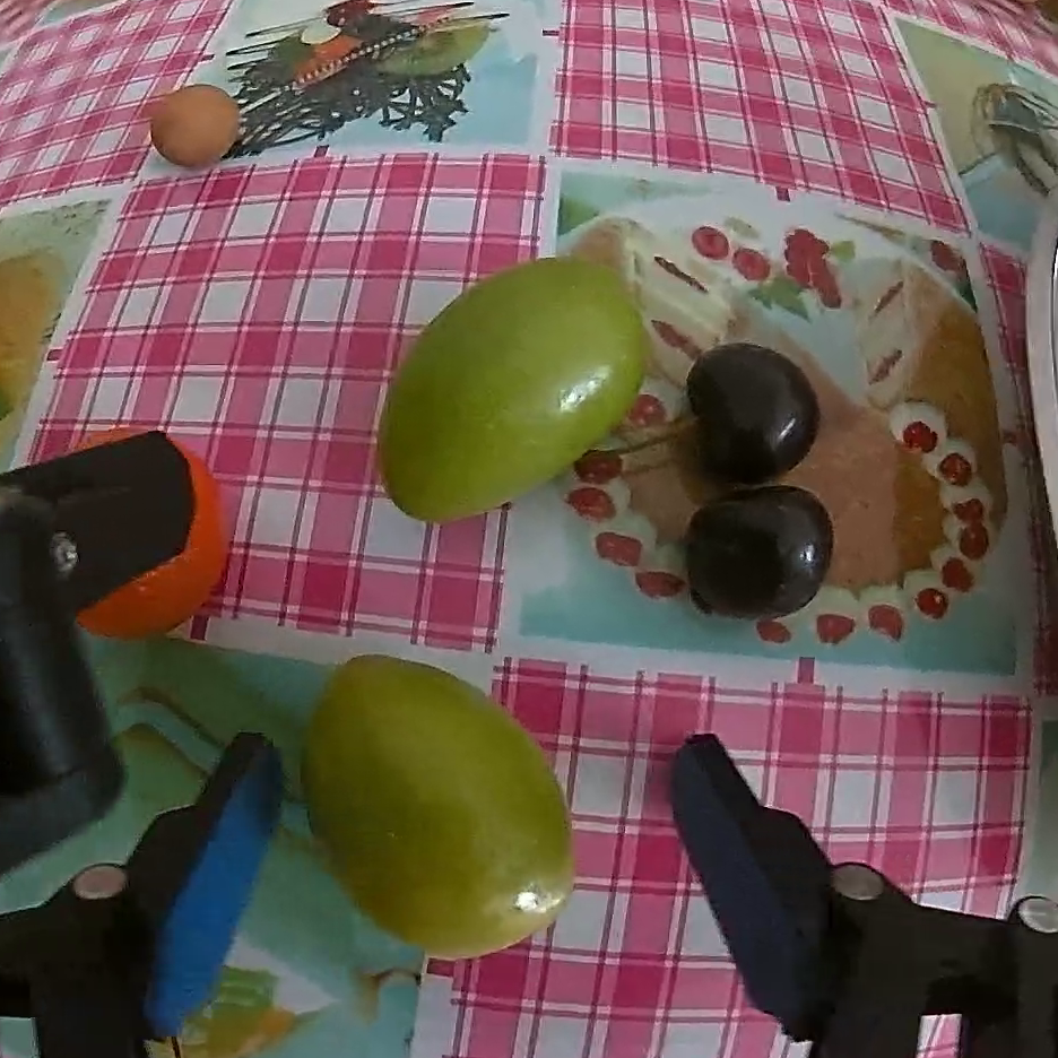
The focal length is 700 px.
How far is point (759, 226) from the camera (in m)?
0.145
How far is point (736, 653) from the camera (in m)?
0.125
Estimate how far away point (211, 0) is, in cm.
18.9
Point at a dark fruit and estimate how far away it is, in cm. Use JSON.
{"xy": [759, 551], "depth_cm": 10.9}
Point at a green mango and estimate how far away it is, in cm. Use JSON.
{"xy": [527, 367], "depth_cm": 10.7}
